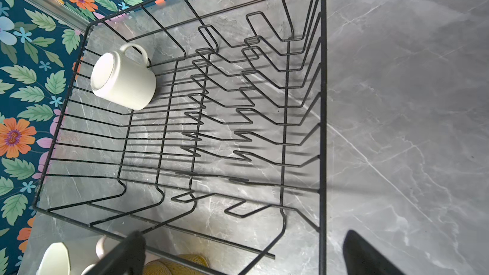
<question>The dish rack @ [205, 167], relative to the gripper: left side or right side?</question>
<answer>Left!</answer>
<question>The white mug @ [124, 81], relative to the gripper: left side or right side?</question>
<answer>Left!</answer>
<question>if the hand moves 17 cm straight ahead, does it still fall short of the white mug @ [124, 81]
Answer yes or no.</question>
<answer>yes</answer>
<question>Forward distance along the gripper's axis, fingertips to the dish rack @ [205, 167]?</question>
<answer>Roughly 21.2 cm.</answer>
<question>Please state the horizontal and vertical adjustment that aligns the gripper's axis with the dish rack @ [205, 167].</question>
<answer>Left by 5.6 cm; down by 12.0 cm.</answer>
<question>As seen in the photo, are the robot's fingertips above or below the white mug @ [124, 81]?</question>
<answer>Below.</answer>
